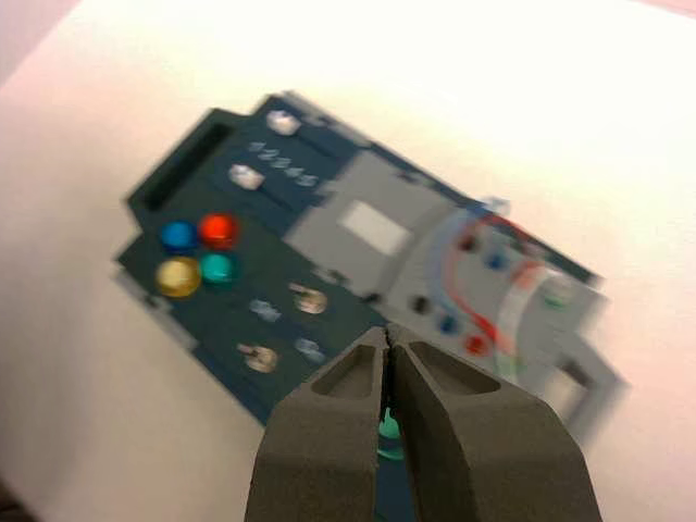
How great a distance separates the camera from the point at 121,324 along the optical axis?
0.46 metres

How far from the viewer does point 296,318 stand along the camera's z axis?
0.34 metres

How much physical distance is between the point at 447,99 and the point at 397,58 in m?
0.08

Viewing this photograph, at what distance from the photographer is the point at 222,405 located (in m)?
0.41

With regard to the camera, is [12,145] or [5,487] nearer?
[5,487]

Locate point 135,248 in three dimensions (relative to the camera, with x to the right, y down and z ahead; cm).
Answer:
(-17.4, -1.0, 38.4)

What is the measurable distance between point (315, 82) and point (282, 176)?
7.78 inches

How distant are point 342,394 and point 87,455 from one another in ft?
1.41

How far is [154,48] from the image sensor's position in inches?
23.42

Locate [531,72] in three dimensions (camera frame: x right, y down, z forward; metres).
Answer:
(0.193, -0.199, 0.479)

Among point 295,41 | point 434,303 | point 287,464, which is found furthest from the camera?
point 295,41

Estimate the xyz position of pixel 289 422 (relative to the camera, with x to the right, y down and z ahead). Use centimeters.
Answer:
(-0.9, 2.6, 7.6)

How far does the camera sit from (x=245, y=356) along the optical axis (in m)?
0.34

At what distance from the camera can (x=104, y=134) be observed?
556 millimetres

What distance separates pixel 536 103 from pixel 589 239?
6.11 inches

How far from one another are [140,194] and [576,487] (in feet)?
1.36

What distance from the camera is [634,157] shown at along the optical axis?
42.5 centimetres

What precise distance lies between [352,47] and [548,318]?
1.288 ft

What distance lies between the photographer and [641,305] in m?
0.38

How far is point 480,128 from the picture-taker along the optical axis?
466mm

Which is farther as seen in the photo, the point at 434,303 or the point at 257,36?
the point at 257,36

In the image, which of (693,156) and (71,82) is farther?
(71,82)

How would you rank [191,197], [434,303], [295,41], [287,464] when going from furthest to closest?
1. [295,41]
2. [191,197]
3. [434,303]
4. [287,464]
